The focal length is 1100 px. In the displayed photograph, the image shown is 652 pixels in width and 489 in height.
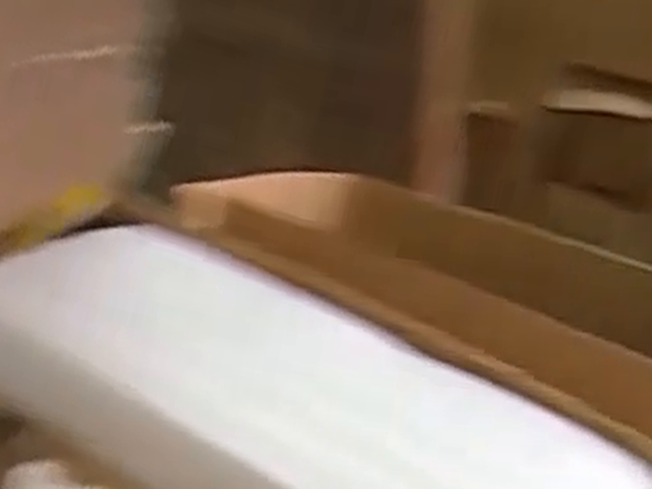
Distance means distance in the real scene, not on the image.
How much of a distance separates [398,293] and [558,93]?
61.92 inches

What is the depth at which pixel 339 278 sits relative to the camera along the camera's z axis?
1286mm

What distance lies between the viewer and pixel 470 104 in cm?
285.9

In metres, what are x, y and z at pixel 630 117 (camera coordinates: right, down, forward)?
(0.739, -0.308, 2.663)

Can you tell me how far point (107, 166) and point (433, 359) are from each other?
565 millimetres

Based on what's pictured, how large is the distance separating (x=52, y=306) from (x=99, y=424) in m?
0.170

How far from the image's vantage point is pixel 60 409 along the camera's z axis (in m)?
1.165

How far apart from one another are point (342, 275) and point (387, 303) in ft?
0.209

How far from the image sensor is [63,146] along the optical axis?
56.76 inches

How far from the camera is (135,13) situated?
1.444 meters

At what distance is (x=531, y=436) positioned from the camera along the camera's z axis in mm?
1030

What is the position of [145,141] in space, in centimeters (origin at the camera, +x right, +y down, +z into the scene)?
(-23.2, -13.1, 149.7)

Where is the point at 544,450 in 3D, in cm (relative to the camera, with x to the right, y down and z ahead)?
(20.6, 19.4, 101.3)

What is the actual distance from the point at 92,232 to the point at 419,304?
399 millimetres

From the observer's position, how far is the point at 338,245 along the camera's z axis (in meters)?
1.281

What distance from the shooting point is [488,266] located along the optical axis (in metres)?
1.426

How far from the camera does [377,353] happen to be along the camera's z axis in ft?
3.706
